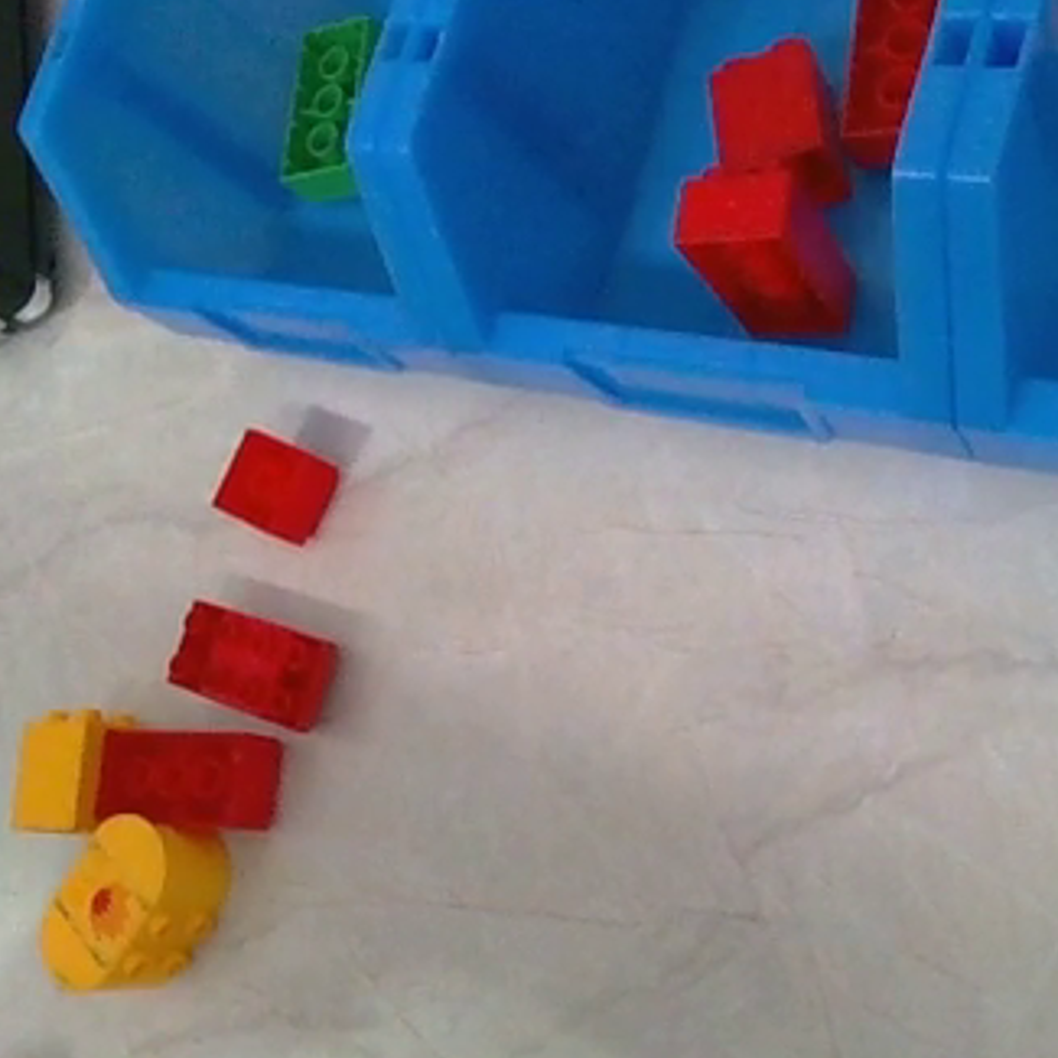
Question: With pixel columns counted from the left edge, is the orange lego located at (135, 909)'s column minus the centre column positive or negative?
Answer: negative

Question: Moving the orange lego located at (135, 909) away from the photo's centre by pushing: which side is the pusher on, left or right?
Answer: right

